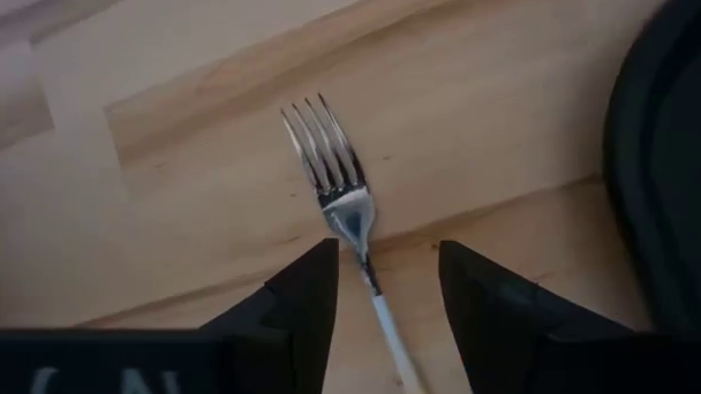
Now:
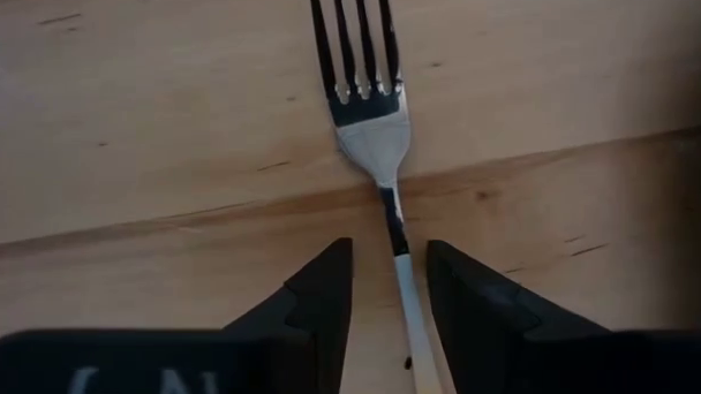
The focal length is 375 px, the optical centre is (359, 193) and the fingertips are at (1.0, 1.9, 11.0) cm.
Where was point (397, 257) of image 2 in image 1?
[375, 299]
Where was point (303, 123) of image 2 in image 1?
[303, 211]
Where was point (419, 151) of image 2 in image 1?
[385, 219]
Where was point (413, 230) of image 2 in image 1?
[385, 279]
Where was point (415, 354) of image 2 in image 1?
[402, 373]
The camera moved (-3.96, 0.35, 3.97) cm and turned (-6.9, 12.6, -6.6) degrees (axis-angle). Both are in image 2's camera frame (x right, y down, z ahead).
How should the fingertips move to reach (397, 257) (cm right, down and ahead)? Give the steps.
Match in image 1: (375, 299)
Lens distortion: small
Corrected for the turn = (375, 299) rotated by (6.9, -12.6, 6.6) degrees = (283, 249)
Disparity in x = 283 - 397 = -114 px
Pixels from centre = 283 - 359 = -76 px
Depth = (focal length * move right - pixels from centre * move ahead) / disparity = (375 * (-3.96) - (-76) * 3.97) / (-114) = (-1485 - (-301.72)) / (-114) = -1183.28 / (-114) = 10.4 cm
Right of the camera = (x - centre x) * depth / focal length = (397 - 359) * 10.4 / 375 = 1.1 cm
Down from the camera = (y - centre y) * depth / focal length = (257 - 193) * 10.4 / 375 = 1.8 cm
Offset = (right, down, depth) - fingertips = (1.1, 1.8, 10.4) - (1.0, 1.9, 11.0) = (0.1, -0.1, -0.6) cm
Between the fingers? yes
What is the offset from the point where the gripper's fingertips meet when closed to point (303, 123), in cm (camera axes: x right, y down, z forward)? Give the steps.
Match in image 1: (303, 211)
Lens distortion: small
Corrected for the turn = (303, 211) rotated by (6.9, -12.6, 6.6) degrees = (215, 153)
Disparity in x = 215 - 303 = -88 px
Pixels from centre = 215 - 359 = -144 px
Depth = (focal length * move right - pixels from centre * move ahead) / disparity = (375 * (-3.96) - (-144) * 3.97) / (-88) = (-1485 - (-571.68)) / (-88) = -913.32 / (-88) = 10.4 cm
Right of the camera = (x - centre x) * depth / focal length = (303 - 359) * 10.4 / 375 = -1.6 cm
Down from the camera = (y - centre y) * depth / focal length = (123 - 193) * 10.4 / 375 = -1.9 cm
Offset = (right, down, depth) - fingertips = (-1.6, -1.9, 10.4) - (1.0, 1.9, 11.0) = (-2.6, -3.8, -0.6) cm
Between the fingers? no
